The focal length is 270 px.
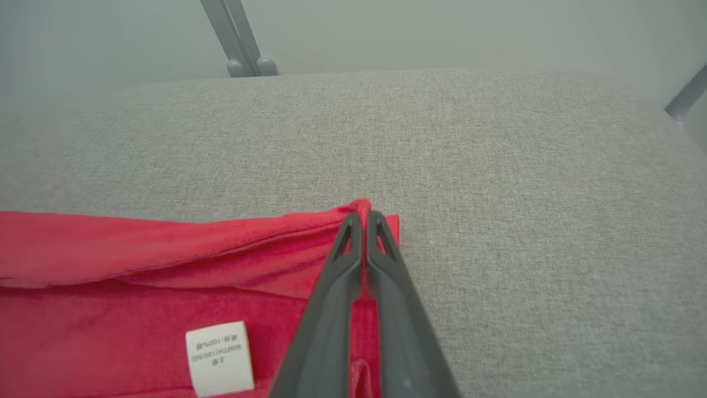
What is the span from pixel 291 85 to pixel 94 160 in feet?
0.637

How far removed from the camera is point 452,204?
0.183 metres

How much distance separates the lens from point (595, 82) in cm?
27.0

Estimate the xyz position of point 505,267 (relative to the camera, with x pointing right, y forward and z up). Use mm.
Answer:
(89, 157, -40)

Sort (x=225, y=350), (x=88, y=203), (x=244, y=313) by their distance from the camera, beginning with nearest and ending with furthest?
(x=225, y=350) < (x=244, y=313) < (x=88, y=203)

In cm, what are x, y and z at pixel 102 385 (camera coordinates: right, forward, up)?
(-13.0, 13.3, -9.6)

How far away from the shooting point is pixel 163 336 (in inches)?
5.63

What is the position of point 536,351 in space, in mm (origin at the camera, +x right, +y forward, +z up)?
(91, 133, -76)

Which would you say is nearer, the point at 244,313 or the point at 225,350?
the point at 225,350

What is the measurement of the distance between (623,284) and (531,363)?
0.248 ft

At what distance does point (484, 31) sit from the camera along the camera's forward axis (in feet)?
1.669

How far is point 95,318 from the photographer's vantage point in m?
0.150

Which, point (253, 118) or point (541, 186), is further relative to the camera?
point (253, 118)

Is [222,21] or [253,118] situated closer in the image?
[253,118]

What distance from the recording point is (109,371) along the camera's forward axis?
13.6 cm

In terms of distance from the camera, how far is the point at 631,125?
0.226 metres

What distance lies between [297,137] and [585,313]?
22.4cm

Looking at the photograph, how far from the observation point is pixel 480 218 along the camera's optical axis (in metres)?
0.176

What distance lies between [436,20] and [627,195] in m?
0.462

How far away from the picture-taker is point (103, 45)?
1.913 ft

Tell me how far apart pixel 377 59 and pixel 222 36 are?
32.6 centimetres

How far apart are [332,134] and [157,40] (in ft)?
1.977

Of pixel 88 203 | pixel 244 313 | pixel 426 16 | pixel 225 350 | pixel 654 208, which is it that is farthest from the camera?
pixel 426 16
